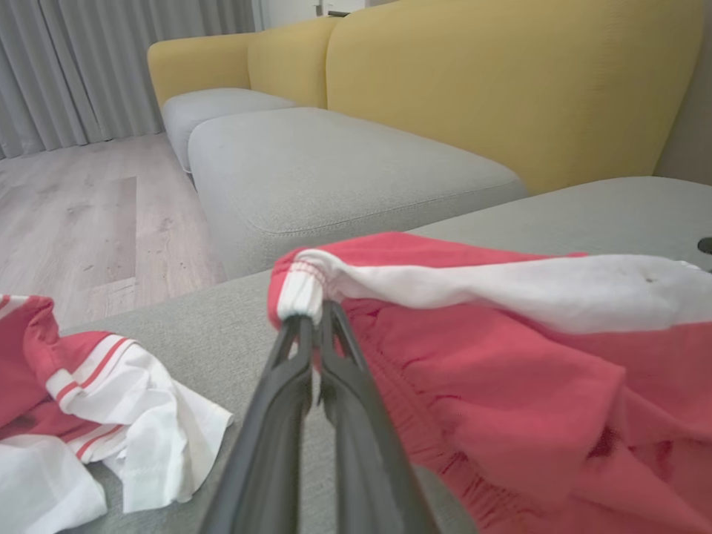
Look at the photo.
i need the depth for the spot at pixel (107, 124)
281 cm

What is the distance between the camera and the spot at pixel (7, 225)?
140 cm

Is the spot at pixel (7, 82) at less than 100 cm from the camera?
nope

Taking the spot at pixel (58, 369) as the reference, how far behind it is the spot at pixel (113, 221) in depth?
124 cm

Calculate the distance from the spot at pixel (113, 221) to the spot at pixel (13, 285).
48 cm

